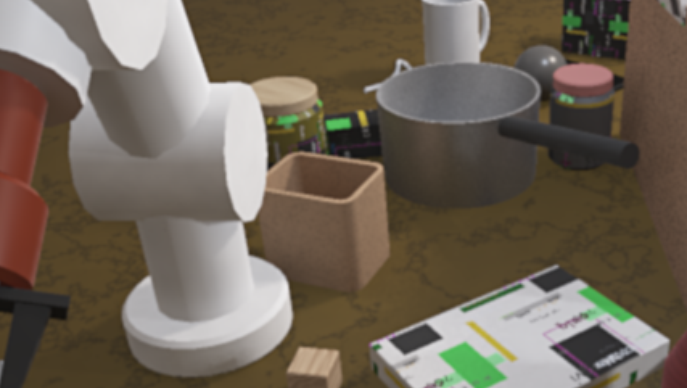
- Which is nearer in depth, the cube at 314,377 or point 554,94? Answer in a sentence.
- The cube at 314,377 is nearer.
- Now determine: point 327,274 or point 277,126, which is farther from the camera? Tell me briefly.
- Probably point 277,126.
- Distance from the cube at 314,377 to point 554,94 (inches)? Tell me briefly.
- Estimated: 17.5 inches.
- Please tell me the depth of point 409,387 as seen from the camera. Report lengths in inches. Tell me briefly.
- 23.5 inches.
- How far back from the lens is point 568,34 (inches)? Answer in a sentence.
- It's roughly 48.5 inches from the lens.
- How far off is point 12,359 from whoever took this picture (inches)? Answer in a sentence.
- It's roughly 15.2 inches from the lens.
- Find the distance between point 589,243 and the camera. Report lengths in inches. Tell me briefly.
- Approximately 30.8 inches.
